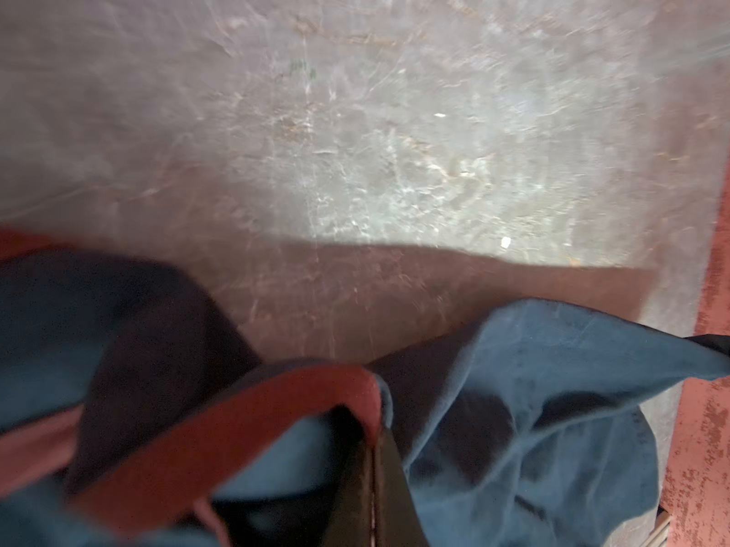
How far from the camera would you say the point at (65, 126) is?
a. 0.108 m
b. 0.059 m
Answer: a
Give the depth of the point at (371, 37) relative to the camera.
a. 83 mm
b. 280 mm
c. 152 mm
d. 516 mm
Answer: c
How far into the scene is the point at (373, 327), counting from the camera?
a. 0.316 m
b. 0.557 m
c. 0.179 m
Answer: c
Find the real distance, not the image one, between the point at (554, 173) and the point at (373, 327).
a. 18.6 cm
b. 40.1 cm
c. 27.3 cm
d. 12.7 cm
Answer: a
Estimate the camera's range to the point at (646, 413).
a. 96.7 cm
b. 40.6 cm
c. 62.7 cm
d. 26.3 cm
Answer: b
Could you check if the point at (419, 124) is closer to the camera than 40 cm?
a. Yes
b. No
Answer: a
